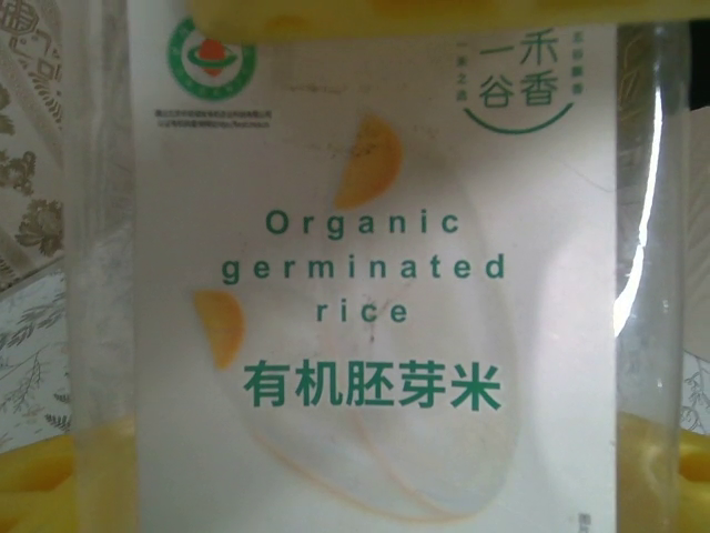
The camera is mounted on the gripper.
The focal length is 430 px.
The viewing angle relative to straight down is 41°.
